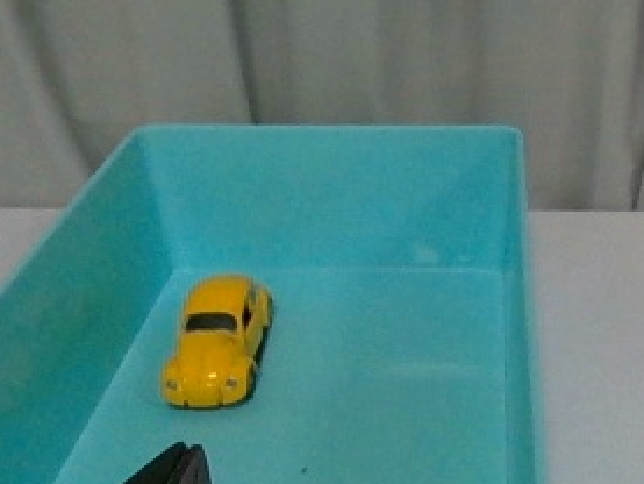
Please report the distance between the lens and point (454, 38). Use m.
About 0.600 metres from the camera.
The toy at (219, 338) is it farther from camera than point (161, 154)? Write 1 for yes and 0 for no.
0
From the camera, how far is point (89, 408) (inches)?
20.1 inches or so.
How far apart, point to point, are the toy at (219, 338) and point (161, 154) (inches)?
~5.7 inches
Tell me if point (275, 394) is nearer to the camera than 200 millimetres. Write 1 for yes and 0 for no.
0
